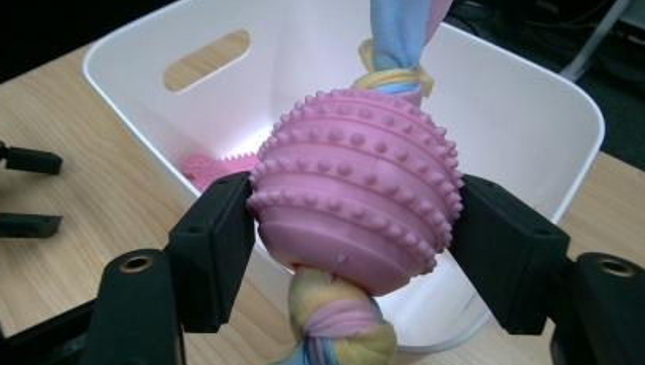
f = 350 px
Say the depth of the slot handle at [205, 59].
about 44.0 centimeters

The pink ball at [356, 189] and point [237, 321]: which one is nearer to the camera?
the pink ball at [356, 189]

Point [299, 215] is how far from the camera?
about 7.8 centimeters

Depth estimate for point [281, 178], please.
about 8.2 centimeters

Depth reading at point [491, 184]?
about 9.3 centimeters

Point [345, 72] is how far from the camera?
about 30.3 centimeters

